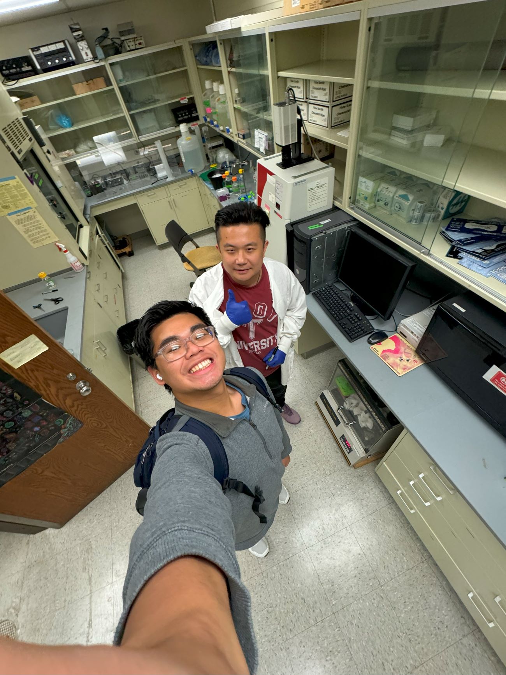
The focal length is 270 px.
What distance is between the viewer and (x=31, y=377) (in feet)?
4.23

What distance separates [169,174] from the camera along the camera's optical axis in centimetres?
378

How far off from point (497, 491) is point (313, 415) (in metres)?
1.22

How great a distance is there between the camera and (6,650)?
0.97ft

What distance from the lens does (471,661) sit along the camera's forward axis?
4.06 ft

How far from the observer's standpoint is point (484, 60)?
0.96 metres

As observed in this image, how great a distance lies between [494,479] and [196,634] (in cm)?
122

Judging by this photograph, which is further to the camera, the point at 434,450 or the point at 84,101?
the point at 84,101

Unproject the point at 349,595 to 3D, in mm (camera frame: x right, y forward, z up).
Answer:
(507, 1426, -1357)

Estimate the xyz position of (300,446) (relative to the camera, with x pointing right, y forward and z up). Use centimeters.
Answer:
(35, 200, -80)

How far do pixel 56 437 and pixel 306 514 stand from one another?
155cm

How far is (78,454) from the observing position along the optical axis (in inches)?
66.0

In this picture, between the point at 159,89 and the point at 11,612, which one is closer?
the point at 11,612

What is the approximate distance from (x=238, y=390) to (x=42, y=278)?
217 centimetres

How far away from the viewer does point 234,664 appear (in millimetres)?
386

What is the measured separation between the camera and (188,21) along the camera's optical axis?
3344mm

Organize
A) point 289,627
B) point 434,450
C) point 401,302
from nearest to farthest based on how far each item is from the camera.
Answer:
point 434,450 → point 289,627 → point 401,302

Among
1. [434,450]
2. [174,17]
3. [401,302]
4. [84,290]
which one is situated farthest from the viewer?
[174,17]

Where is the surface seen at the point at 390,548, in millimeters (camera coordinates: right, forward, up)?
(782, 1545, -1200)

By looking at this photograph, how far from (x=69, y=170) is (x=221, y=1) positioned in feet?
8.81

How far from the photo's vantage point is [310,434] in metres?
2.06

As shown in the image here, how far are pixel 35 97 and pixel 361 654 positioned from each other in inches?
219

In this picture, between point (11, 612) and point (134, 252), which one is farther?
point (134, 252)
